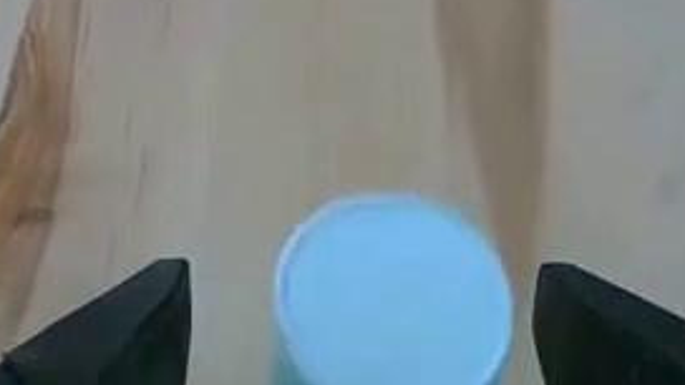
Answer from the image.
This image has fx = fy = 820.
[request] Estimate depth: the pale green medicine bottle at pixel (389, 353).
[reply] ~86 millimeters
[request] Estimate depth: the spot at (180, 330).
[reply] ~96 millimeters
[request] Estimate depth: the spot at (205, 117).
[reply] ~177 millimeters
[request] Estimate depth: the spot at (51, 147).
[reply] ~168 millimeters
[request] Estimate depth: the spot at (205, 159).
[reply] ~172 millimeters
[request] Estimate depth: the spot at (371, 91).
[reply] ~187 millimeters
